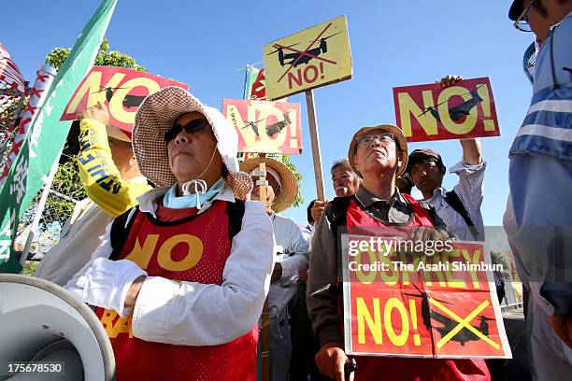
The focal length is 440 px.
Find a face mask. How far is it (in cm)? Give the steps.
Location: (193, 197)
Endpoints: (163, 203), (223, 185)
Apparent span = sqrt((223 - 163)^2 + (203 - 185)^2) = 63 px
True span: about 17.9 cm
Depth = focal length * true span / apparent span = 440 * 17.9 / 63 = 125.0 cm
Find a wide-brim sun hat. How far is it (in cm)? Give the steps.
Location: (164, 121)
Endpoints: (135, 114), (251, 179)
Apparent span = sqrt((251 - 135)^2 + (179 - 114)^2) = 133 px
True span: about 42.5 cm
Depth = focal length * true span / apparent span = 440 * 42.5 / 133 = 140.6 cm
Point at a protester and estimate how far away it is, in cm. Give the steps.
Location: (361, 218)
Endpoints: (366, 127), (378, 377)
Apparent span = sqrt((378 - 366)^2 + (377 - 127)^2) = 250 px
True span: about 78.5 cm
Depth = focal length * true span / apparent span = 440 * 78.5 / 250 = 138.2 cm
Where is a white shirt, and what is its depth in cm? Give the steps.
Location: (201, 299)
Endpoints: (134, 334), (272, 241)
Apparent span = sqrt((272 - 134)^2 + (334 - 241)^2) = 166 px
True span: about 37.4 cm
Depth = focal length * true span / apparent span = 440 * 37.4 / 166 = 99.1 cm
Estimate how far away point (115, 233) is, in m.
1.189
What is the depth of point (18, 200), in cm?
159.4
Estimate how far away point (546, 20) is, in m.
0.976
